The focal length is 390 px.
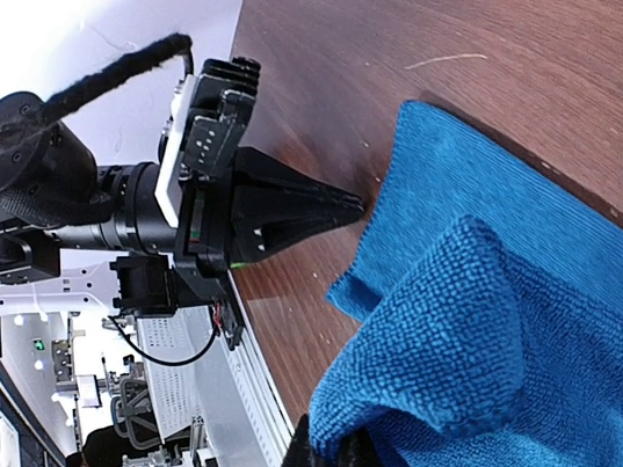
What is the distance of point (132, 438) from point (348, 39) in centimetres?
263.3

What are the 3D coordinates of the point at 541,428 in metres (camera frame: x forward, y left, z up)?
(0.085, -0.061, -0.053)

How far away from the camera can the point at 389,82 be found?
0.213 meters

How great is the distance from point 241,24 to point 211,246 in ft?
1.180

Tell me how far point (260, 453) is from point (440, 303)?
48.7 cm

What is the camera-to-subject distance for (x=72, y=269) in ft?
1.371

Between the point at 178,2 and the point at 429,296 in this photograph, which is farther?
the point at 178,2

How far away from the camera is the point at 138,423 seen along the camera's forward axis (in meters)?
2.202

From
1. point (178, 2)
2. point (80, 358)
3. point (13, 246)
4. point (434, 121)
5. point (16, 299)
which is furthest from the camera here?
point (80, 358)

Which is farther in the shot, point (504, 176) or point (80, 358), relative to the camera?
point (80, 358)

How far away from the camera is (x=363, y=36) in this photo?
22.9cm

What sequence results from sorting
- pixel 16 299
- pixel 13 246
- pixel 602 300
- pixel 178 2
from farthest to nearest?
pixel 178 2 > pixel 16 299 > pixel 13 246 > pixel 602 300

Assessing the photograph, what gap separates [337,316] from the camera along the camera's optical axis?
11.04 inches

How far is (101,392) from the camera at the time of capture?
3047 mm

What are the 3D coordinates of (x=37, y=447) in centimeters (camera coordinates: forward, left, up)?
(396.8, 379.3, -298.0)

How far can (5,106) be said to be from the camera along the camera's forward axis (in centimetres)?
15.3

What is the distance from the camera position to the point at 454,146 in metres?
0.170

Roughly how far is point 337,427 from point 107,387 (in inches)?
149.84

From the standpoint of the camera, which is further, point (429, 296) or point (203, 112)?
point (203, 112)

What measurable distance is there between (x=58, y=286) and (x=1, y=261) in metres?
0.223

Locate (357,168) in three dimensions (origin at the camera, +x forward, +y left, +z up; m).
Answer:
(0.246, -0.029, 0.041)

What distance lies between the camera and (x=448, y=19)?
16.7 centimetres

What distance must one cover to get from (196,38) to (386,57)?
388 millimetres
